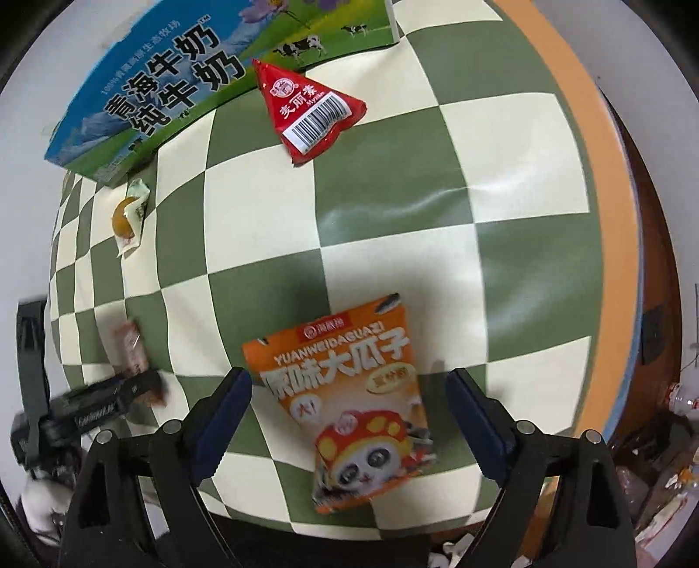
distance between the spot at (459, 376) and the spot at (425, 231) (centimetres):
7.5
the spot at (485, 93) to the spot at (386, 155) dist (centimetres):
8.0
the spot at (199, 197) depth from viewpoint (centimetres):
17.8
